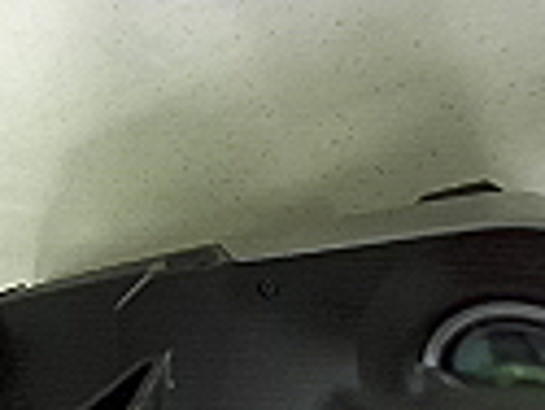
How distant is the spot at pixel column 372, row 294 from the spot at pixel column 85, row 37, in cm? Round it. Spell it out.
Sixty-one centimetres.
How distant is the spot at pixel column 132, row 220 from the spot at pixel column 202, row 228, in cm? Round it. Spell it out.
Eleven centimetres.
How distant is the spot at pixel column 490, row 58 from the spot at pixel column 115, row 198, in cm? Round it. Spell it out.
Forty-seven centimetres.
What is the depth value of the spot at pixel column 202, row 228, in cm? Round it. Spell it out.
Forty-nine centimetres.
